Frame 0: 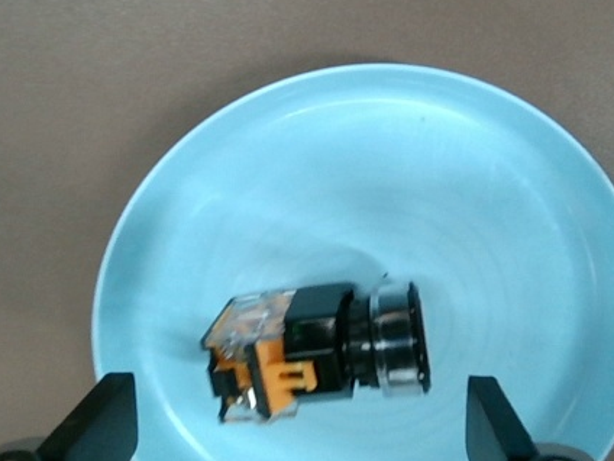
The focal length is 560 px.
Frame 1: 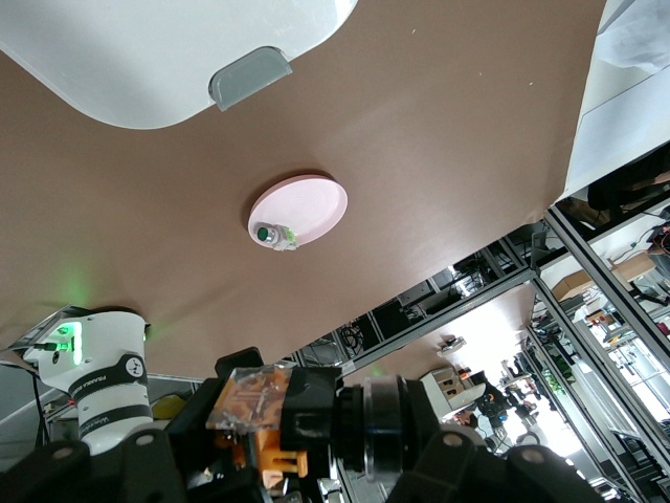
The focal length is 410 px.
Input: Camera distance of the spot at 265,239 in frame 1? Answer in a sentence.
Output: The spot at 265,239 in frame 1 lies at roughly 71.1 cm from the camera.
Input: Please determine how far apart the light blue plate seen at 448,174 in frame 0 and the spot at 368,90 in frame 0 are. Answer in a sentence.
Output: The segment joining the light blue plate seen at 448,174 in frame 0 and the spot at 368,90 in frame 0 has a length of 4.0 cm.
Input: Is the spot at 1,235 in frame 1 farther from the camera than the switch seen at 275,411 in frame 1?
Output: Yep.
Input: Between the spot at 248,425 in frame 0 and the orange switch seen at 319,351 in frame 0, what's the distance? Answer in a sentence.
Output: The Euclidean distance from the spot at 248,425 in frame 0 to the orange switch seen at 319,351 in frame 0 measures 6.4 cm.
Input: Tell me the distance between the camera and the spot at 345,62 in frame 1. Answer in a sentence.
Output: The spot at 345,62 in frame 1 is at a depth of 51.0 cm.
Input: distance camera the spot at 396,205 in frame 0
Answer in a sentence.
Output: The camera is separated from the spot at 396,205 in frame 0 by 19.3 cm.
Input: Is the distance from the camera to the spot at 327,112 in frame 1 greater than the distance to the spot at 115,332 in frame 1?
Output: Nope.
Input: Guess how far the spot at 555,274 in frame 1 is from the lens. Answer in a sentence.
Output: Looking through the camera, the spot at 555,274 in frame 1 is about 182.1 cm away.
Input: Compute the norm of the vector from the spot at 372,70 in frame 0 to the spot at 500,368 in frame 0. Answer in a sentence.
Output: A string stretched from the spot at 372,70 in frame 0 to the spot at 500,368 in frame 0 would measure 11.9 cm.
